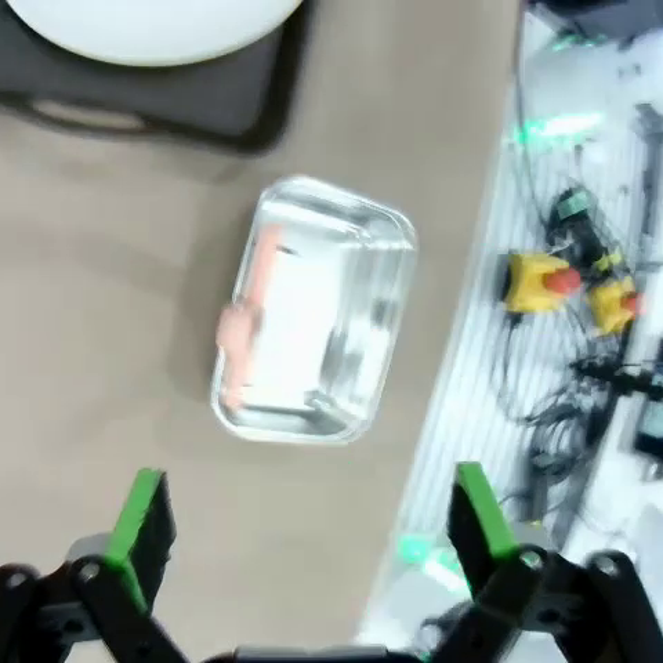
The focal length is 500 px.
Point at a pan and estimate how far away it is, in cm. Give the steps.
Position in the image: (380, 316)
Edges: (276, 442), (350, 191)
Size in the image = √((350 − 276)² + (442 − 191)²) = 262 px
Actual size ≈ 19.0 cm
Depth = focal length × actual size / size in the image = 500 × 19.0 / 262 = 36.3 cm
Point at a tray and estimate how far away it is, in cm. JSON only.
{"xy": [138, 119], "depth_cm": 32.8}
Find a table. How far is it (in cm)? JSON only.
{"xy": [26, 346], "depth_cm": 33.0}
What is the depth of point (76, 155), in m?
0.317
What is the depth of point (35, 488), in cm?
34.9
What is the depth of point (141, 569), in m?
0.103
